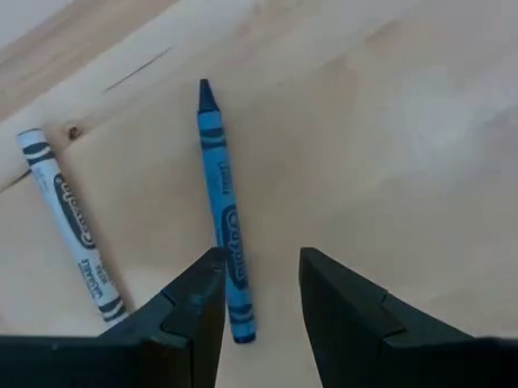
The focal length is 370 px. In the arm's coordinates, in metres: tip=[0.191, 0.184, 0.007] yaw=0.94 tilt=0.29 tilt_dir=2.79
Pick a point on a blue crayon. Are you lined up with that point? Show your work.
Blue crayon: at (220, 182)
Spot straight below the gripper: (266, 255)
Gap right in the picture ≈ -0.015 m
Gap up in the picture ≈ 0.025 m
Picture right, in the arm's axes = (cos(yaw), sin(yaw)) = (cos(0.94), sin(0.94)) = (0.590, 0.808)
Picture up, in the arm's axes = (-sin(yaw), cos(yaw)) = (-0.808, 0.590)
Move = gap right · picture right + gap up · picture up = -0.015 · (0.590, 0.808) + 0.025 · (-0.808, 0.590) = (-0.029, 0.003) m
New position = tip + move = (0.191, 0.184) + (-0.029, 0.003) = (0.162, 0.187) m
Length of the move = √((-0.029)² + 0.003²) = 0.029 m
Lined up (within 0.02 m)? 0.029 ≥ 0.02, so no
